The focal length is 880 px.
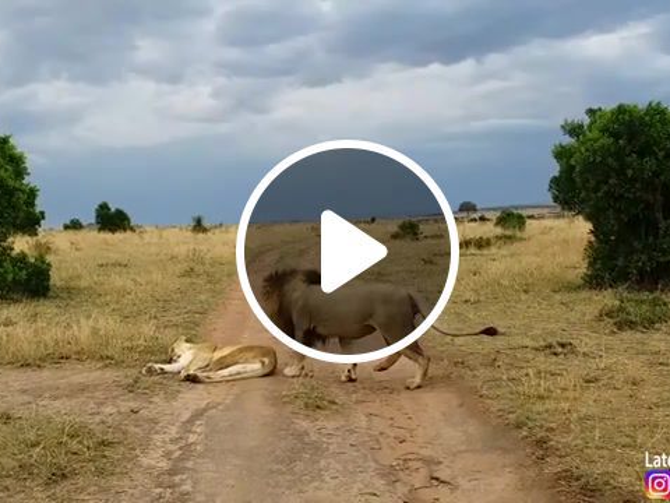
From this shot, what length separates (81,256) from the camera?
2719 centimetres

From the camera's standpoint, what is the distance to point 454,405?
8227mm

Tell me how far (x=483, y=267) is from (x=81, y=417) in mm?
13693

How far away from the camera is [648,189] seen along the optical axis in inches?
632

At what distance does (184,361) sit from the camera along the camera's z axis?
946 cm

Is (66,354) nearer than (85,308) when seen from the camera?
Yes

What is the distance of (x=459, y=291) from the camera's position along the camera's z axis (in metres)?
16.3

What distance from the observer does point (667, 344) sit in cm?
1046

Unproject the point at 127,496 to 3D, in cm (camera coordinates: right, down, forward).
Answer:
(-138, 163, 584)

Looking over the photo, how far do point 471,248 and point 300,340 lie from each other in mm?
18674

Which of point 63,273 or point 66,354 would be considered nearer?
point 66,354

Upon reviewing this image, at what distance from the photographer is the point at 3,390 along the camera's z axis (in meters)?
8.74

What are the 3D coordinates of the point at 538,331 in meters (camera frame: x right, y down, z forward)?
(2.74, 1.08, 11.78)

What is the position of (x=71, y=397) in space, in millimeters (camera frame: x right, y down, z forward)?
(-2497, 1385, 8341)

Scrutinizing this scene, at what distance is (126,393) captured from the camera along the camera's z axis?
8506 millimetres

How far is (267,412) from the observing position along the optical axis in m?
7.81

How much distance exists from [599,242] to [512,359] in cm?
767

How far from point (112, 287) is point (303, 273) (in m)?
9.44

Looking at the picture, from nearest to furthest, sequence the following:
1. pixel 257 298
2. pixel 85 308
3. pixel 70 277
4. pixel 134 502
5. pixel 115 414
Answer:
pixel 134 502, pixel 115 414, pixel 257 298, pixel 85 308, pixel 70 277

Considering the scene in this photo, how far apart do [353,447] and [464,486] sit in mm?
1099

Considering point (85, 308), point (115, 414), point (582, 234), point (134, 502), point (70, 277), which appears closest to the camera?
point (134, 502)

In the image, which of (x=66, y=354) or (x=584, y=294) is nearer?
(x=66, y=354)

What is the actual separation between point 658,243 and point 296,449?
1099 centimetres
